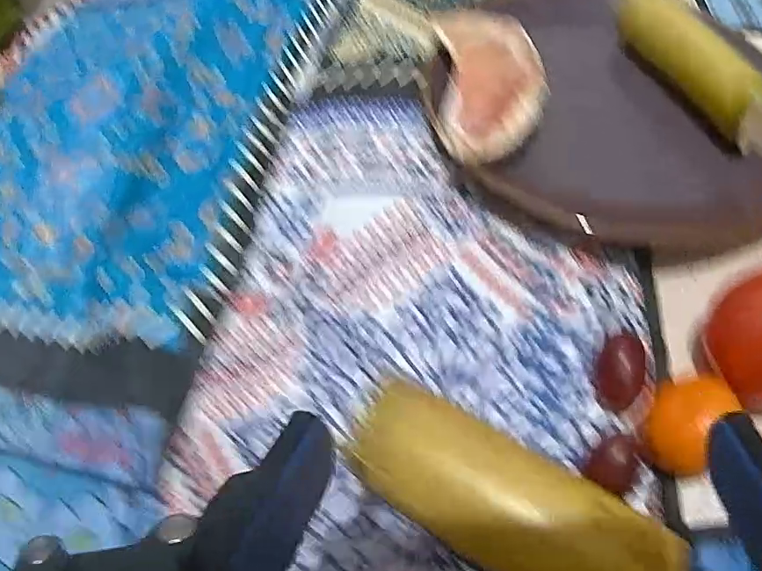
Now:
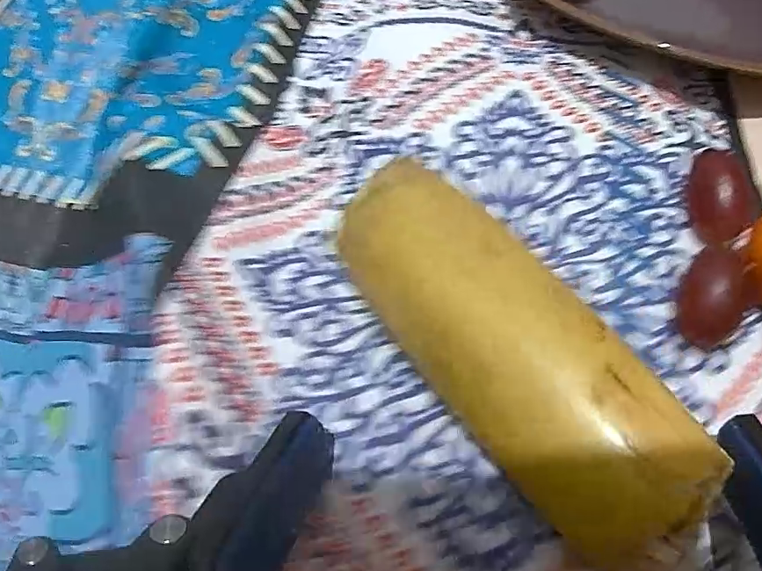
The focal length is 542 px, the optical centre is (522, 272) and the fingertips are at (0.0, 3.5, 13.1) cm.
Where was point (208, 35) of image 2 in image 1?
[178, 188]
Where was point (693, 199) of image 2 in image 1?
[602, 379]
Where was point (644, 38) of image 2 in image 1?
[566, 215]
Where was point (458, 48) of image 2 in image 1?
[399, 217]
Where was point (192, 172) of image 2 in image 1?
[177, 345]
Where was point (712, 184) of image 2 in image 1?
[615, 368]
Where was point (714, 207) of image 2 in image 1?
[618, 387]
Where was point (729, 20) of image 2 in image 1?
[651, 173]
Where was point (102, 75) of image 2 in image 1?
[85, 221]
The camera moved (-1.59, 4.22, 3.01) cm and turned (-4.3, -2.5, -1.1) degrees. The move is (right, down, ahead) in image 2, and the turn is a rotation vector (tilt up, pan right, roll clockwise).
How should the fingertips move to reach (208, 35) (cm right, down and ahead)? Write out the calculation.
In image 1: (178, 188)
Lens distortion: too large to triangulate
Depth ≈ 18.8 cm
Right of the camera ≈ -13.5 cm
Down from the camera ≈ -10.2 cm
Offset = (right, down, depth) − fingertips = (-13.5, -10.2, 18.8) − (0.0, 3.5, 13.1) = (-13.5, -13.7, 5.7) cm
If I closed now, would that point be between the fingertips? no
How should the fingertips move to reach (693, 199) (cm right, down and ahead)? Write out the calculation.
In image 1: (602, 379)
Lens distortion: small
Corrected for the turn = (602, 379) rotated by (4.3, 2.5, 1.1) degrees = (624, 340)
Disparity in y = 340 − 199 = 141 px
Pixels from centre = 340 − 272 = 68 px
Depth = (focal length × move down − pixels from centre × move ahead) ÷ disparity = (542 × 4.22 − 68 × 3.01) ÷ 141 = (2287.24 − 204.68) ÷ 141 = 2082.56 ÷ 141 = 14.8 cm
Right of the camera ≈ 4.9 cm
Down from the camera ≈ -2.1 cm
Offset = (right, down, depth) − fingertips = (4.9, -2.1, 14.8) − (0.0, 3.5, 13.1) = (4.9, -5.6, 1.7) cm
If I closed now, would that point be between the fingertips? no
